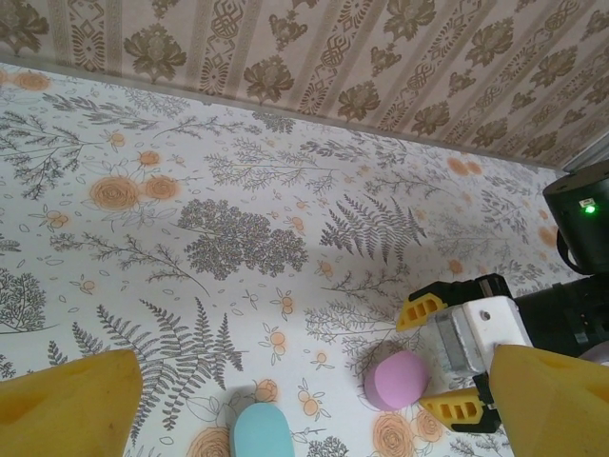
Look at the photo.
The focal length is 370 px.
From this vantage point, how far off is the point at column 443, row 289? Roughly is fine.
Somewhere near 12 in.

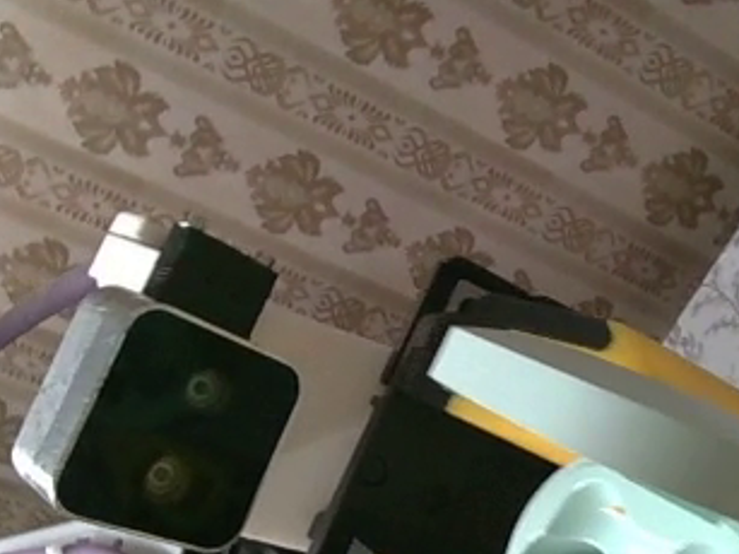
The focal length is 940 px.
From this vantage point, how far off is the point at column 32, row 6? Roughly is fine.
Somewhere near 26 in.

